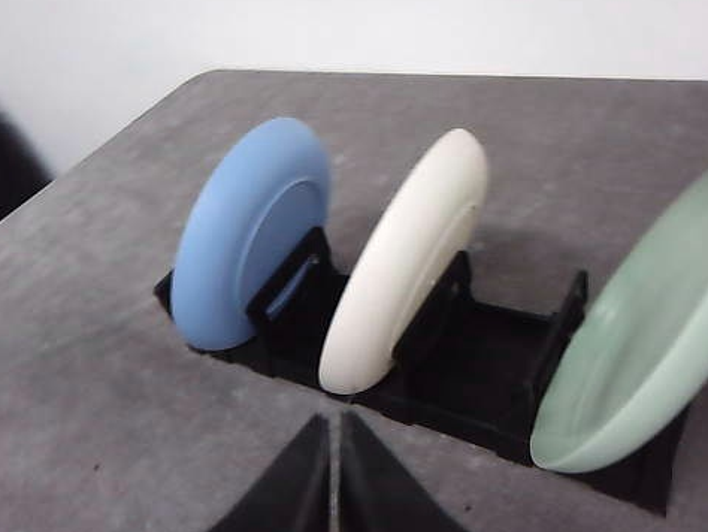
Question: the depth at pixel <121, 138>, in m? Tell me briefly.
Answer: Depth: 1.009 m.

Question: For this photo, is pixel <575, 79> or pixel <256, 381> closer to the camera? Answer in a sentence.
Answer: The nearer one is pixel <256, 381>.

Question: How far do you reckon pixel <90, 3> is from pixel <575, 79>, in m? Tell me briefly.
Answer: Roughly 0.855 m in a straight line.

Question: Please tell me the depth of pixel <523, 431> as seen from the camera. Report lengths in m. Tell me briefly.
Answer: Roughly 0.434 m.

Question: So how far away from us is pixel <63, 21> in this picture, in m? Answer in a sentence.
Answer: The camera is 1.258 m from pixel <63, 21>.

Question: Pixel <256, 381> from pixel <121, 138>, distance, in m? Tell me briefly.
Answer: About 0.599 m apart.

